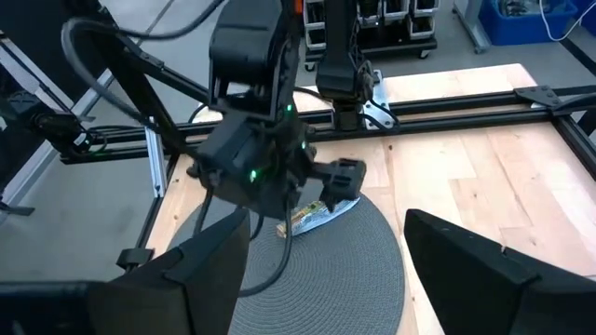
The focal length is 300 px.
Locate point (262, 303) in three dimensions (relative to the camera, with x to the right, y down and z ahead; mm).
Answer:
(-52, 185, 411)

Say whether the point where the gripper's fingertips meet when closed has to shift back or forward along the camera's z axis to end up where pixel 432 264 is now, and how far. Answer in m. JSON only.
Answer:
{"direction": "back", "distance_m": 0.021}

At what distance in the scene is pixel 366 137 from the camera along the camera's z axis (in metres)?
0.582

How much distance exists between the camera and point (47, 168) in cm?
206.6

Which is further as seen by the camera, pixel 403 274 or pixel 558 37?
pixel 558 37

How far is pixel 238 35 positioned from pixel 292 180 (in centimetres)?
15.9

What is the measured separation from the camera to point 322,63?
0.476m

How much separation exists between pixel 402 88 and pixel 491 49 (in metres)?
1.853

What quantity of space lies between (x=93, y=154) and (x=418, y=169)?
67.6 centimetres

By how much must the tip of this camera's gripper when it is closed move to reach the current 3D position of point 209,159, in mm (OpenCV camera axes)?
(-85, -27, 140)

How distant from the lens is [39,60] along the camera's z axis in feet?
7.108

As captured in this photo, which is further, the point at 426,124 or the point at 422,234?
the point at 426,124

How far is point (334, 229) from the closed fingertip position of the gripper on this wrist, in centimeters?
36.8

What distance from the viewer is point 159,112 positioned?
554 millimetres

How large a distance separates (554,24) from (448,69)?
2.418 ft

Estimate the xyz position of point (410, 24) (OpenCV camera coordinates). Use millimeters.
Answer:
(716, -938, 1939)

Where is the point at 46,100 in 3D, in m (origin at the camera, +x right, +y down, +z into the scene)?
(-1.870, -0.504, 2.193)

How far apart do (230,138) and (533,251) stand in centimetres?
42.3

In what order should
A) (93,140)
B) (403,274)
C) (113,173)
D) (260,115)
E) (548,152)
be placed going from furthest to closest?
(113,173) → (93,140) → (548,152) → (403,274) → (260,115)

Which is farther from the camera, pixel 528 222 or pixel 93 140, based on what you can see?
pixel 93 140

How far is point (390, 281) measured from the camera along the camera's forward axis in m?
0.404

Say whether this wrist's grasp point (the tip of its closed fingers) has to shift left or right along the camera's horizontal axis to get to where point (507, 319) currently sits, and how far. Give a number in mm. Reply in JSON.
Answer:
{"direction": "right", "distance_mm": 32}

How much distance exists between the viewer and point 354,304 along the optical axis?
15.44 inches

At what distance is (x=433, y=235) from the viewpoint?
0.087 m

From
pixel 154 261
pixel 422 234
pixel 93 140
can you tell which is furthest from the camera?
pixel 93 140

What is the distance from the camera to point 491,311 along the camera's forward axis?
0.066 meters

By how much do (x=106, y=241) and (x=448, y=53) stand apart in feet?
7.920
